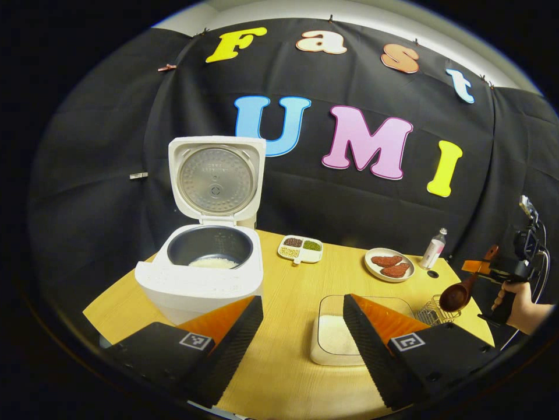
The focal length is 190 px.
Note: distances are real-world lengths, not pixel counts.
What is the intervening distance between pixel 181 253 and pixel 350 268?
523 millimetres

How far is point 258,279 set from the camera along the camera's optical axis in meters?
0.268

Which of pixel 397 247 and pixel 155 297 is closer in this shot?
pixel 155 297

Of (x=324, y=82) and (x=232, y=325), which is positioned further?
(x=324, y=82)

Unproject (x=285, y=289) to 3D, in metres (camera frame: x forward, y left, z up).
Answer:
(0.463, -0.010, -0.242)

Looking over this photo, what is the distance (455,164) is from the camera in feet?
1.626

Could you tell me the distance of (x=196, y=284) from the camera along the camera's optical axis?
0.770ft

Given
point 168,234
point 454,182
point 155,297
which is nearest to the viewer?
point 155,297

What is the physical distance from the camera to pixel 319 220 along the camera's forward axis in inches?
30.49

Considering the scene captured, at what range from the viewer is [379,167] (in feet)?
2.098

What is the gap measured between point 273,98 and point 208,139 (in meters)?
0.453

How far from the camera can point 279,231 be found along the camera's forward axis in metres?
0.828

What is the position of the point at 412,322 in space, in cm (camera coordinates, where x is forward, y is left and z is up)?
(7.3, -8.1, -8.1)

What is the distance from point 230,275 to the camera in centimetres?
25.8

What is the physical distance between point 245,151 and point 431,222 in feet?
2.668

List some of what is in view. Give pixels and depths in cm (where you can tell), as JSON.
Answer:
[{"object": "clear rice container", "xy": [335, 338]}, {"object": "rice cooker", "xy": [201, 274], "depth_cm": 25.1}, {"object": "wire chopstick holder", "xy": [437, 312]}, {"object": "worktop", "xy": [288, 361]}]

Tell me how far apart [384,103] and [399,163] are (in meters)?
0.292

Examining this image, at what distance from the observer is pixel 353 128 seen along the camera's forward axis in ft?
2.016
